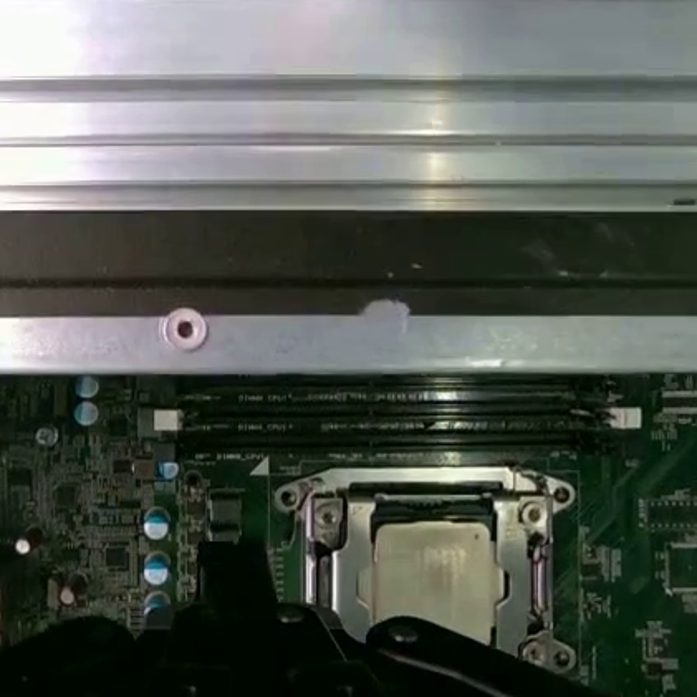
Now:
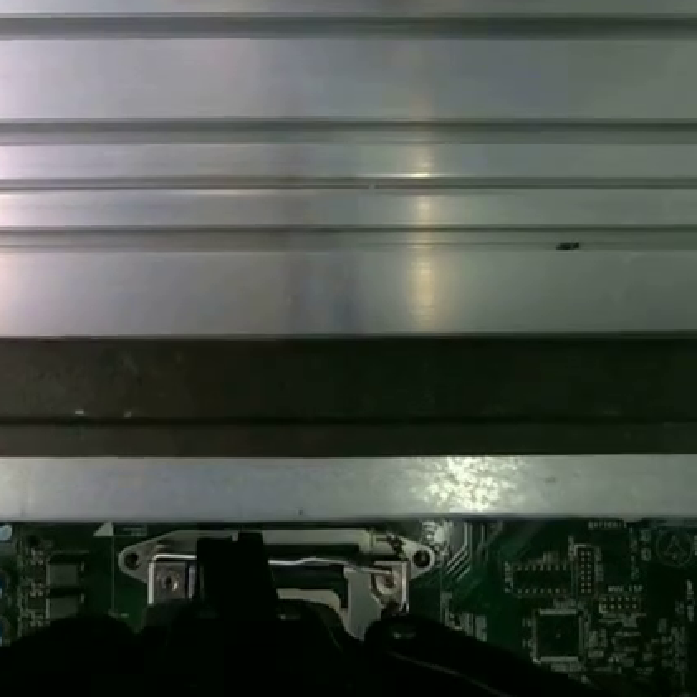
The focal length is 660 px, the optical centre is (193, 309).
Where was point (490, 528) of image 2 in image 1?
[627, 466]
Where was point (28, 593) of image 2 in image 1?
[188, 529]
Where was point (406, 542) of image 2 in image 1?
[548, 478]
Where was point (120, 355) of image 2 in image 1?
moved
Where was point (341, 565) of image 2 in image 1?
[490, 499]
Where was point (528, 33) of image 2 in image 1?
out of view
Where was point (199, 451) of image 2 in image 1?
[651, 309]
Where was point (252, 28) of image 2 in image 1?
out of view
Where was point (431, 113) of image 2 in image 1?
[557, 72]
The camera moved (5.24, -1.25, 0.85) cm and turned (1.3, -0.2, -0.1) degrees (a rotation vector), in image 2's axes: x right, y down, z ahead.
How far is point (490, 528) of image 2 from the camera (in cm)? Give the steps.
Same point in image 1: (627, 466)
Lens distortion: small
With the camera's turn undone = (627, 466) rotated by (-1.3, 0.2, 0.1) degrees = (633, 483)
Disparity in x = 633 − 490 = 143 px
Pixels from centre = 633 − 193 = 440 px
Depth = (focal length × move right − pixels from centre × move ahead) / disparity = (660 × 5.24 − 440 × 0.85) / 143 = (3458.4 − 374) / 143 = 3084.4 / 143 = 21.6 cm
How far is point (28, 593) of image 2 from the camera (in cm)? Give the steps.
Same point in image 1: (188, 529)
Lens distortion: small
With the camera's turn undone = (188, 529) rotated by (-1.3, 0.2, 0.1) degrees = (190, 546)
Disparity in x = 190 − 28 = 162 px
Pixels from centre = 190 − 193 = -3 px
Depth = (focal length × move right − pixels from centre × move ahead) / disparity = (660 × 5.24 − (-3) × 0.85) / 162 = (3458.4 − (-2.55)) / 162 = 3460.95 / 162 = 21.4 cm
